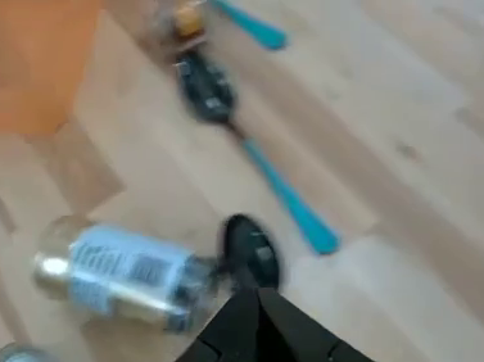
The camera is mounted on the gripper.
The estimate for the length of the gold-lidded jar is 11.6 centimeters.
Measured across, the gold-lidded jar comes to 5.4 centimeters.
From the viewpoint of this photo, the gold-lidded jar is 25.3 centimeters away.
